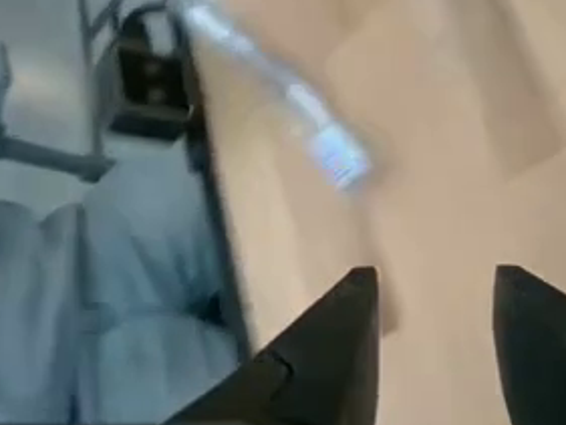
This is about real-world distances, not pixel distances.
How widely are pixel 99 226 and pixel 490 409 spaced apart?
0.684m

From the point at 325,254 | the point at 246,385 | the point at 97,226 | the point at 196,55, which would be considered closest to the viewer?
the point at 246,385

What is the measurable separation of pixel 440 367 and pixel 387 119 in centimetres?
10.3

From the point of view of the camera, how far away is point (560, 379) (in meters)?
0.073

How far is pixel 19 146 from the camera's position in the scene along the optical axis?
3.210 ft

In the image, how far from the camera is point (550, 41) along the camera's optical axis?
21.5cm

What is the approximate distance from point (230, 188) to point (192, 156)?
0.037 meters

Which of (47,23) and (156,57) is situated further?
(47,23)

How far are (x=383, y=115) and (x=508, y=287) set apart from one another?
188mm

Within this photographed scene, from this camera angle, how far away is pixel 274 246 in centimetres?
32.3

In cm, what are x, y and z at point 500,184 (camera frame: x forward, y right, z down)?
(22.7, 7.9, -1.0)

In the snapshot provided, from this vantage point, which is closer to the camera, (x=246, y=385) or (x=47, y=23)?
(x=246, y=385)

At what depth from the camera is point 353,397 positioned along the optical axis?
0.070 m

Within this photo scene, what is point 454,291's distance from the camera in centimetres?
23.9

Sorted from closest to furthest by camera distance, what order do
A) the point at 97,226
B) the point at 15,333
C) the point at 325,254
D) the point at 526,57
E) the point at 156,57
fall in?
the point at 526,57 < the point at 325,254 < the point at 156,57 < the point at 15,333 < the point at 97,226

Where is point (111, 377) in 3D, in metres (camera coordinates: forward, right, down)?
(0.719, -0.176, 0.172)

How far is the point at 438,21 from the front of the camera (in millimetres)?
255

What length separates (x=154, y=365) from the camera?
73.5cm

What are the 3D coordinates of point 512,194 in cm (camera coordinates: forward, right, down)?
(22.3, 8.2, -0.6)

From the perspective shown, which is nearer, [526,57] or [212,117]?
[526,57]

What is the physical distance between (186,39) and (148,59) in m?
0.046

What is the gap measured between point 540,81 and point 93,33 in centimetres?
249.0

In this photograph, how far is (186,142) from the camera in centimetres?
38.0
